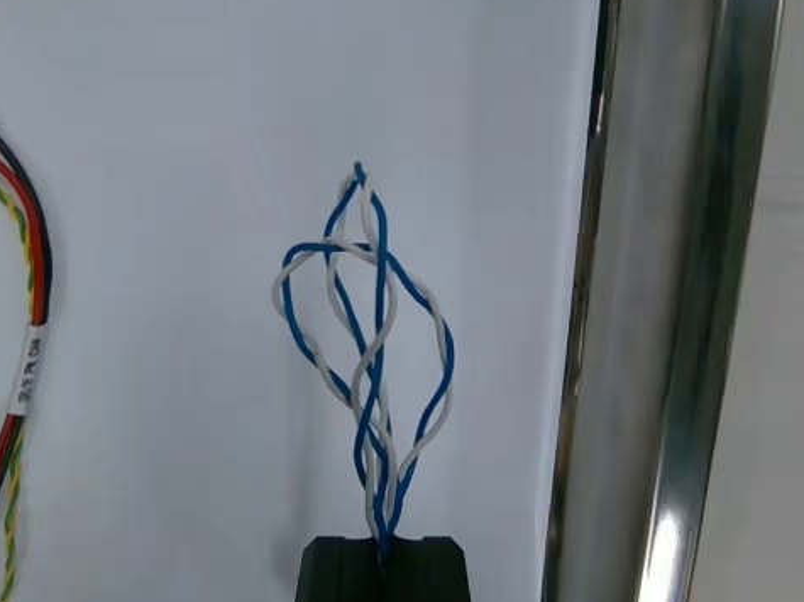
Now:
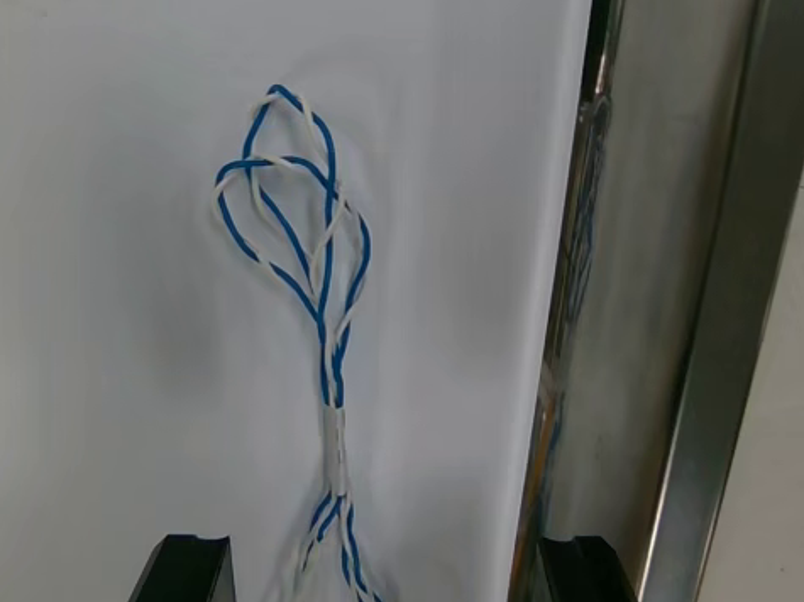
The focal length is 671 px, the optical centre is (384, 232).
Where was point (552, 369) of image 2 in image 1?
[573, 359]
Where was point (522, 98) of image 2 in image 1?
[539, 137]
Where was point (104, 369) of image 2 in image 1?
[210, 356]
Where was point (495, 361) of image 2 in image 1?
[524, 352]
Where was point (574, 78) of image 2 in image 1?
[581, 120]
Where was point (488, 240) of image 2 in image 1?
[516, 252]
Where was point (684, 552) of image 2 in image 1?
[681, 504]
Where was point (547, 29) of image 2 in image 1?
[558, 82]
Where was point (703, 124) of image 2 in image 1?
[676, 152]
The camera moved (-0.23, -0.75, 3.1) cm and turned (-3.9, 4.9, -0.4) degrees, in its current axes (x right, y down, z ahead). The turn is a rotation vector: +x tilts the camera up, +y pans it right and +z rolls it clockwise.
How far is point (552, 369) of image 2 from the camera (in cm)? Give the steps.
In image 1: (573, 359)
Lens distortion: small
Corrected for the turn = (573, 359) rotated by (3.9, -4.9, 0.4) degrees = (510, 311)
Disparity in y = 311 − 369 = -58 px
Pixels from centre = 311 − 232 = 79 px
Depth = (focal length × move down − pixels from centre × move ahead) ÷ disparity = (671 × (-0.75) − 79 × 3.1) ÷ (-58) = (-503.25 − 244.9) ÷ (-58) = -748.15 ÷ (-58) = 12.9 cm
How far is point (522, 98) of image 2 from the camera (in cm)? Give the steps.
In image 1: (539, 137)
Lens distortion: small
Corrected for the turn = (539, 137) rotated by (3.9, -4.9, 0.4) degrees = (482, 93)
Disparity in x = 482 − 522 = -40 px
Pixels from centre = 482 − 384 = 98 px
Depth = (focal length × move right − pixels from centre × move ahead) ÷ disparity = (671 × (-0.23) − 98 × 3.1) ÷ (-40) = (-154.33 − 303.8) ÷ (-40) = -458.13 ÷ (-40) = 11.5 cm
